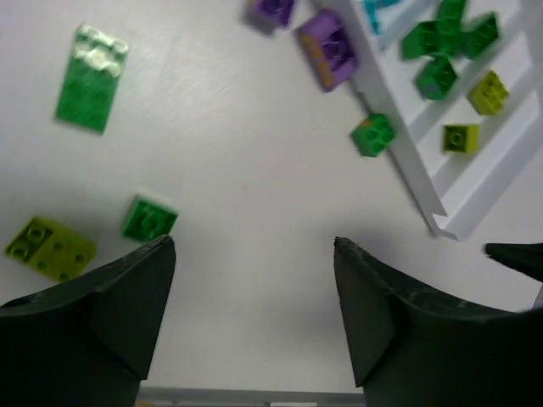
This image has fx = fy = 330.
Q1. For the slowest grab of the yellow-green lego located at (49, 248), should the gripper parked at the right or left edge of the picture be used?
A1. right

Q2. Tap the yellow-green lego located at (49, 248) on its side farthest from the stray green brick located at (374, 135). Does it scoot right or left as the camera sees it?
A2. right

